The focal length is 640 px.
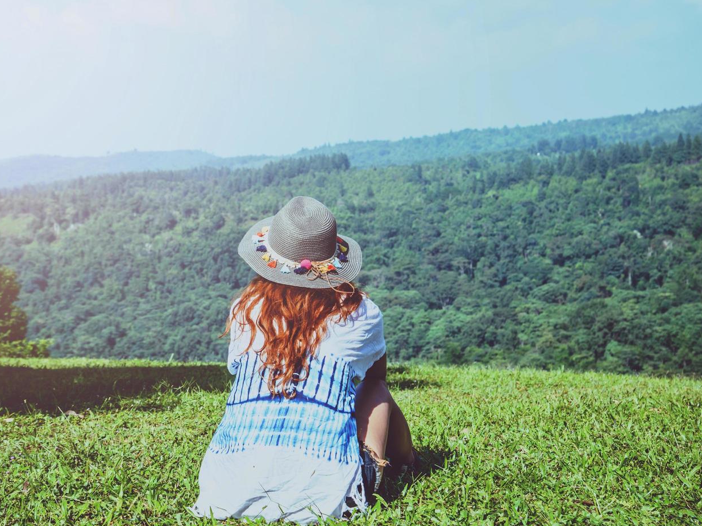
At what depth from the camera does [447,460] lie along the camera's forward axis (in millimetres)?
3804

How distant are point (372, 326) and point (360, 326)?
6 cm

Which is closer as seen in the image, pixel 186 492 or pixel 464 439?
pixel 186 492

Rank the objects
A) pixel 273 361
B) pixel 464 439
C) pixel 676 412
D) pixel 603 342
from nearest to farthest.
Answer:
pixel 273 361 < pixel 464 439 < pixel 676 412 < pixel 603 342

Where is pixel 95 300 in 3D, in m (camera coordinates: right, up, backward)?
(-31.15, -4.62, -76.20)

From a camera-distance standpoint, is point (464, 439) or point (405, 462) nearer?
point (405, 462)

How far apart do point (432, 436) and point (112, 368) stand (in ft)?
18.9

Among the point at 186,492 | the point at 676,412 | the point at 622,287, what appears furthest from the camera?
the point at 622,287

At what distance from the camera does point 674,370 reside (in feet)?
135

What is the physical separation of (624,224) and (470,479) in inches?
3167

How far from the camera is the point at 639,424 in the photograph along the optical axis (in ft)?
15.7

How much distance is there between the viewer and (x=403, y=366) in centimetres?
980

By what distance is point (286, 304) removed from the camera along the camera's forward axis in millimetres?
2660

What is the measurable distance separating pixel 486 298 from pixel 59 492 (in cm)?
6307

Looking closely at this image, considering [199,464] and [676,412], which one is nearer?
[199,464]

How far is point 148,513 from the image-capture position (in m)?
2.96

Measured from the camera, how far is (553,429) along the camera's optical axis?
4.68 m

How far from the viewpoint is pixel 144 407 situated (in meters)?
5.54

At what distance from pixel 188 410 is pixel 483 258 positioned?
72.1 m

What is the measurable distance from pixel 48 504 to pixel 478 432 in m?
2.81

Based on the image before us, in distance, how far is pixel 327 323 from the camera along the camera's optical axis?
105 inches

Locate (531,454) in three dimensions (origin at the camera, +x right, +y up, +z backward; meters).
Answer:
(1.08, -1.15, -3.99)

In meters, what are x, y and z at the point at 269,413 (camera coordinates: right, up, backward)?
(-0.34, -0.63, -2.68)
